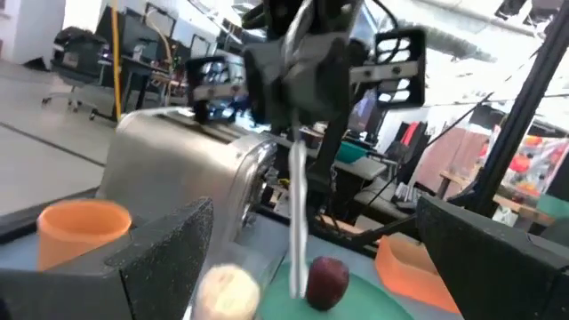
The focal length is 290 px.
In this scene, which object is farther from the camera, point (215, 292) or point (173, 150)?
point (173, 150)

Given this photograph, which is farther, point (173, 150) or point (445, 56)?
point (445, 56)

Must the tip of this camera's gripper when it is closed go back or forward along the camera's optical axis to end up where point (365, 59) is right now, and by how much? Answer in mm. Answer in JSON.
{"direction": "forward", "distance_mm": 118}

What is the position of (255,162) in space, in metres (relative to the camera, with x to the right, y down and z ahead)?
(-0.053, -0.002, 0.488)

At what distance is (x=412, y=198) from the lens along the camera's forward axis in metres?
1.141

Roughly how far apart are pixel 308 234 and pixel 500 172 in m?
0.478

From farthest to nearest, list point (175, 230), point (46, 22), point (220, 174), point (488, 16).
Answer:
point (46, 22), point (488, 16), point (220, 174), point (175, 230)

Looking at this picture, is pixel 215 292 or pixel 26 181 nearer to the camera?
pixel 215 292

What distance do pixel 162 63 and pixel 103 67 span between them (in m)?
0.781

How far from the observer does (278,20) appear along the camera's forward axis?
0.239 m

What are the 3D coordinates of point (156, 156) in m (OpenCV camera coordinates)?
(-0.208, -0.010, 0.459)

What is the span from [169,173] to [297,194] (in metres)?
0.337

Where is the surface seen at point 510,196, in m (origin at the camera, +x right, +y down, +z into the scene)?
(1.867, 0.281, 2.379)

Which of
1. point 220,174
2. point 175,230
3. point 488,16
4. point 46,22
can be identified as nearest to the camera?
point 175,230

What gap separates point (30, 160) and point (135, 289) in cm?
305.2

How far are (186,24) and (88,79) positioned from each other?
1794 mm

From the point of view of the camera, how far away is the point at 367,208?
100.8 cm

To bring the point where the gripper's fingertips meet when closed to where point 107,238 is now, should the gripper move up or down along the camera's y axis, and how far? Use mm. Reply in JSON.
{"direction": "down", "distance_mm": 57}

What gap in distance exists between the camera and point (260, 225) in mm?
694

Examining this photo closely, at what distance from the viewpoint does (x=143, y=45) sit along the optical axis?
12.746ft

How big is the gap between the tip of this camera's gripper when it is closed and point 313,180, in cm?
58.6

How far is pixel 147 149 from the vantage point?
1.506 feet

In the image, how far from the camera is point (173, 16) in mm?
4752

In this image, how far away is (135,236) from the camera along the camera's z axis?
0.234 ft

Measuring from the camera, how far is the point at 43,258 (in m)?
0.280

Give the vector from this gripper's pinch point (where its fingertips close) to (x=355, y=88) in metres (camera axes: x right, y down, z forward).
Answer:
(0.044, -0.079, 0.121)

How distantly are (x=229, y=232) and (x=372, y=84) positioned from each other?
1.113ft
